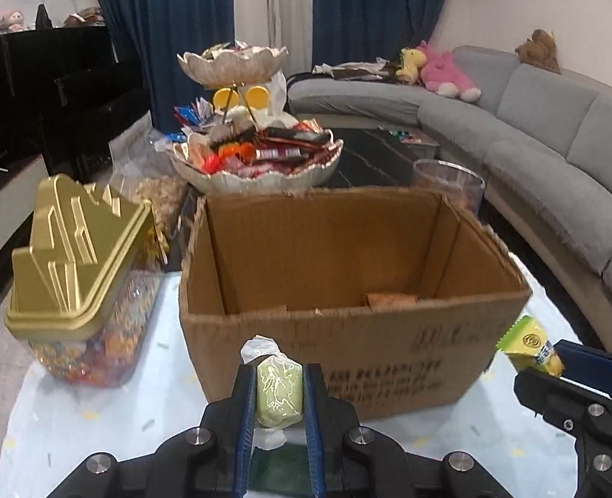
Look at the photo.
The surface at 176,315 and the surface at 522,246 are 1.34 m apart.
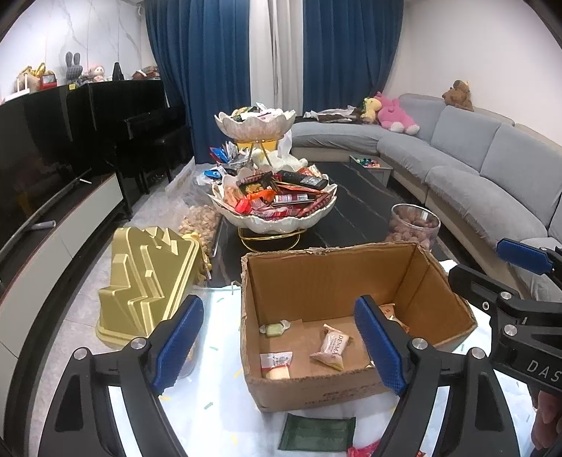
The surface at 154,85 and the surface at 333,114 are 1.92 m apart.
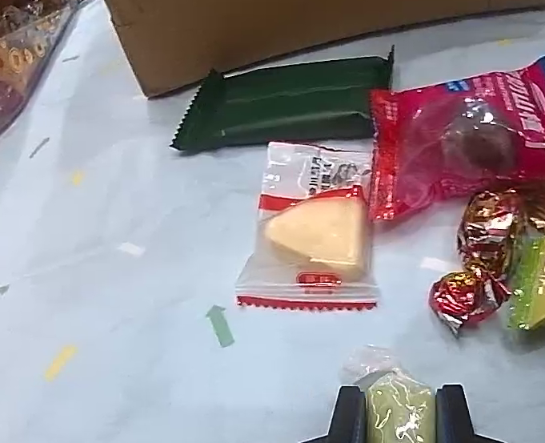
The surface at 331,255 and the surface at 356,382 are 0.04 m apart.
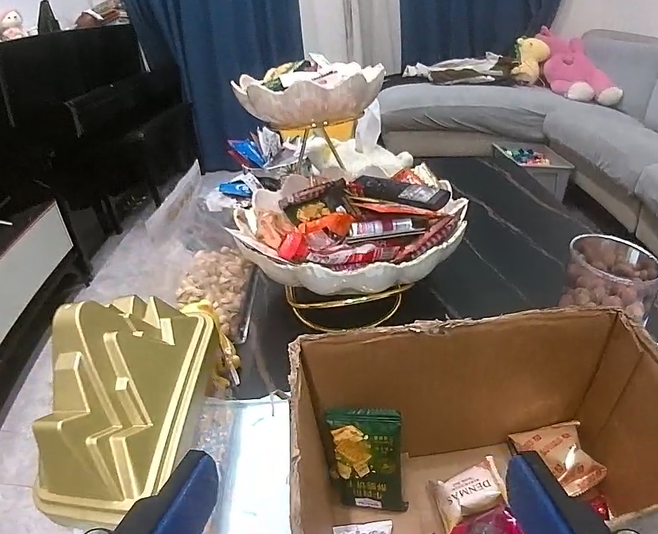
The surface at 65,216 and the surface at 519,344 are 1.65 m apart.
